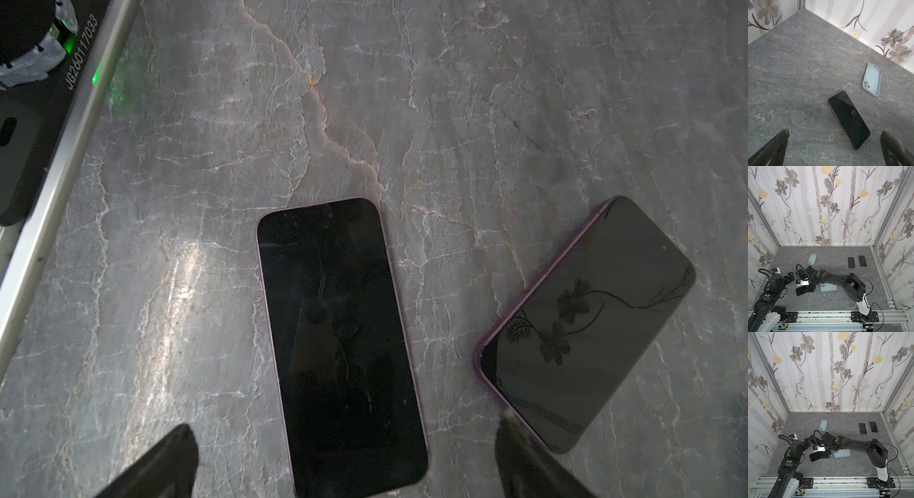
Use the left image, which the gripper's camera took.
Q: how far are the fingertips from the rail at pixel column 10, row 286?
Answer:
7.3 inches
